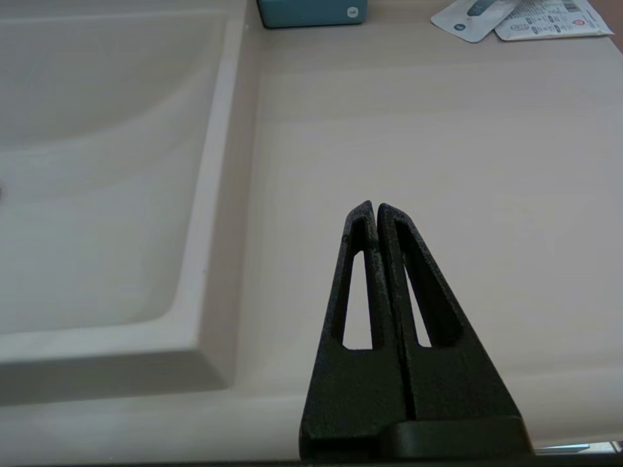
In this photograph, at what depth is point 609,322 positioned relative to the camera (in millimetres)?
245

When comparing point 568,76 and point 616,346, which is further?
point 568,76

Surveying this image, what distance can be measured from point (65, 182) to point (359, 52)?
0.325m

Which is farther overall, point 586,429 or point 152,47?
point 152,47

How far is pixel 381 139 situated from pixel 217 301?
0.202 metres

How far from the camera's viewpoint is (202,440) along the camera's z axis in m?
0.234

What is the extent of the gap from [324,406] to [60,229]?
1.294 ft

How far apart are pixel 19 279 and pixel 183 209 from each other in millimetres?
146

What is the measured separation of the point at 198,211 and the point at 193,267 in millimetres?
40

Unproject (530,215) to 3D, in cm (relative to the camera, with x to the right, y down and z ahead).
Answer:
(16.4, -1.4, 29.7)

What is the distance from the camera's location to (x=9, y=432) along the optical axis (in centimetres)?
24.9

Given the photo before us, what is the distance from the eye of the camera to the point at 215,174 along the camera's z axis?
276 mm

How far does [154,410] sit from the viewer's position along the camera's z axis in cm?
24.6

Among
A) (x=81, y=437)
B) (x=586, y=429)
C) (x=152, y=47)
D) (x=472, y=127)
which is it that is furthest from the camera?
(x=152, y=47)

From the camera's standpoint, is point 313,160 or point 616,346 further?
point 313,160

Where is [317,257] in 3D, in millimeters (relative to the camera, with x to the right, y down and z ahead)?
(5, 17, 295)

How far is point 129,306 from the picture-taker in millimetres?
322

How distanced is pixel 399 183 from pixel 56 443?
27.7 cm

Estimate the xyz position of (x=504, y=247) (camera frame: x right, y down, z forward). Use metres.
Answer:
(0.138, 0.010, 0.284)

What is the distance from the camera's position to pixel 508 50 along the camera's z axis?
0.416m

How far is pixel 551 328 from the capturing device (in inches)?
9.72

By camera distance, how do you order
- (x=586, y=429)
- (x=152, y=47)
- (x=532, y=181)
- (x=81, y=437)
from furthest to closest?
1. (x=152, y=47)
2. (x=532, y=181)
3. (x=81, y=437)
4. (x=586, y=429)

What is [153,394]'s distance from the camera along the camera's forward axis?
25.1 centimetres
